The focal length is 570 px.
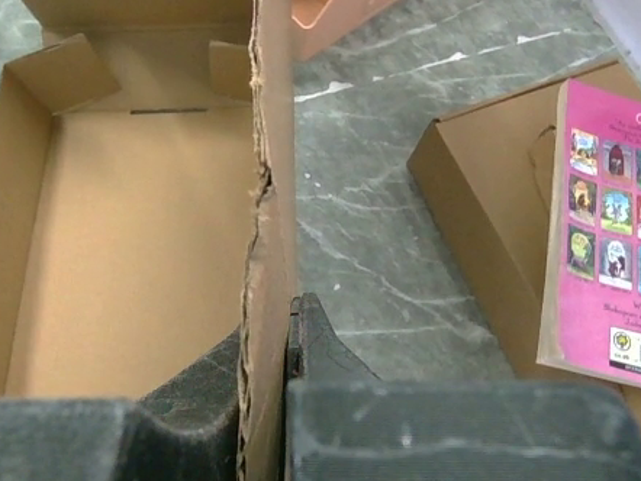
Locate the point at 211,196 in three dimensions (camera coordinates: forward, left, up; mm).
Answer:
(405, 78, 32)

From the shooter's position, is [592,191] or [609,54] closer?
[592,191]

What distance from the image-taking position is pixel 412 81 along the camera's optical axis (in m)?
0.501

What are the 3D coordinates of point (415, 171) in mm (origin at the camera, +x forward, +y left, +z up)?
(454, -75, 55)

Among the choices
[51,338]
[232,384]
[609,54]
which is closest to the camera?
[232,384]

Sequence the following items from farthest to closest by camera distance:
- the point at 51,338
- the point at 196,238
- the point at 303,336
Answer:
the point at 196,238 → the point at 51,338 → the point at 303,336

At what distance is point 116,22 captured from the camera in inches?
15.76

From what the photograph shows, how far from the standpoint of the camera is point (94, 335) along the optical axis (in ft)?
1.182

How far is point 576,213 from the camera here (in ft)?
1.152

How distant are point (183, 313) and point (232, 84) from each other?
17.1cm

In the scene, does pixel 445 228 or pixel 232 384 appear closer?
pixel 232 384

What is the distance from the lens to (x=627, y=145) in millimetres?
379

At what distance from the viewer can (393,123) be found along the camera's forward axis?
0.481m

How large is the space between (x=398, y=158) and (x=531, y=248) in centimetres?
13.6

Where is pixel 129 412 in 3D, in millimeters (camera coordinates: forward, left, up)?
(34, 11, -10)

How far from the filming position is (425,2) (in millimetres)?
539

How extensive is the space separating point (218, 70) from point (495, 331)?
276mm

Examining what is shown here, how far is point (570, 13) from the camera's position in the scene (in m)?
0.561

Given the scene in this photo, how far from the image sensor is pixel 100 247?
0.386m

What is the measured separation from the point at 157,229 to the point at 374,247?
6.32 inches

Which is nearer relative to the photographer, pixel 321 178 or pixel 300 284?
pixel 300 284

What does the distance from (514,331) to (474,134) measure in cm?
14.3

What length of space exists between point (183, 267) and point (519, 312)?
0.229m
